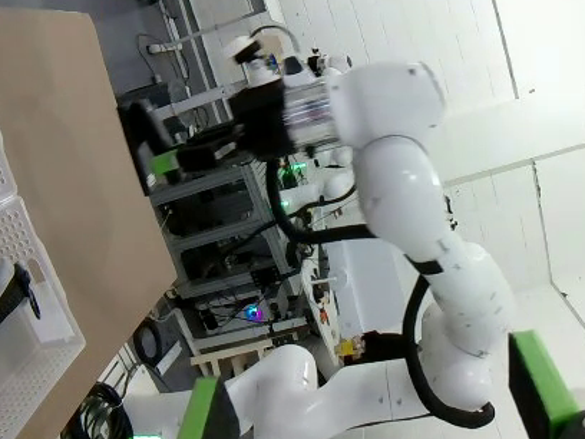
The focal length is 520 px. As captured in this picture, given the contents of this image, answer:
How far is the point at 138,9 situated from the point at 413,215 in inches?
126.98

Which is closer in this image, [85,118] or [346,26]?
[85,118]

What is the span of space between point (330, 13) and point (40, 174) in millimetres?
3669

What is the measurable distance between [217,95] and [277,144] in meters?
1.799

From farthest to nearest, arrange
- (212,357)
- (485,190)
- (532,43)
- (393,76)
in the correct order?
(485,190) → (532,43) → (212,357) → (393,76)

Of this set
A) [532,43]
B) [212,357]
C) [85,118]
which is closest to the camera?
[85,118]

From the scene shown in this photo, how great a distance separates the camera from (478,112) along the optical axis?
4.084m

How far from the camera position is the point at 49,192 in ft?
2.472

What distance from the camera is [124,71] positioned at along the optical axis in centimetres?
287.2

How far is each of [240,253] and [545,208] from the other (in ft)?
9.661

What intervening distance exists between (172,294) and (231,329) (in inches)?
15.50

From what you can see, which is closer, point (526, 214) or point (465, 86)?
point (465, 86)

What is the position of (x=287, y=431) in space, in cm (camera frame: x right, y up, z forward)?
(-1.5, -35.9, 83.8)

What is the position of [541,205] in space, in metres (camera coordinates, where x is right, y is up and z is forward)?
(2.215, 0.121, 4.288)

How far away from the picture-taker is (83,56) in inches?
36.63

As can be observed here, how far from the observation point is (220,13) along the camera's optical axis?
385.1 cm

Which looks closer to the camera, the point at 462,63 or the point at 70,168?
the point at 70,168

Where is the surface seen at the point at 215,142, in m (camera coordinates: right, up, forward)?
(-0.087, 0.086, 0.580)

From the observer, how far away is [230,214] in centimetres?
271.5

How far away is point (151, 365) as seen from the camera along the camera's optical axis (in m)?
2.459

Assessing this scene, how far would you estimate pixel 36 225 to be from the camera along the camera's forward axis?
70.8cm

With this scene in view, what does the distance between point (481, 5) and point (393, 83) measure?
3841mm

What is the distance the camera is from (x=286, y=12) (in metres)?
4.026
